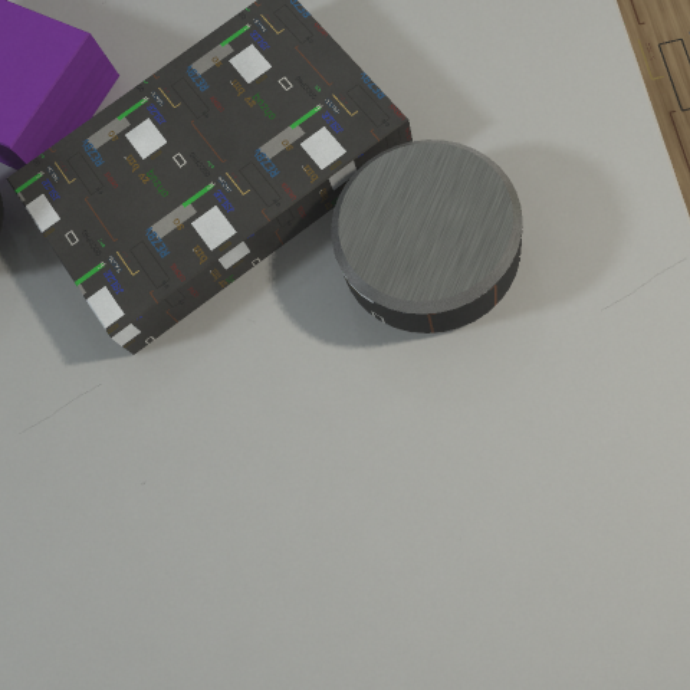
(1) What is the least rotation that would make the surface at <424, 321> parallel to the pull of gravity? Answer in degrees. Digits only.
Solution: 0
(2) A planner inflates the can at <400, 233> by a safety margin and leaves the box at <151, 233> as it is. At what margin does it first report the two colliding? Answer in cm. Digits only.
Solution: 0.7
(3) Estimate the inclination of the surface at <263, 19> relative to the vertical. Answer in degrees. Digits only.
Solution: 90
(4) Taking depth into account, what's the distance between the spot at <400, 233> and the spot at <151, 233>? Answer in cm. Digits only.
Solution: 12.0
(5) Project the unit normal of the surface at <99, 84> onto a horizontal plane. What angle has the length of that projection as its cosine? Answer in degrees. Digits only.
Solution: 0
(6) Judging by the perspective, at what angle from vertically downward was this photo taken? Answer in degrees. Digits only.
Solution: 21
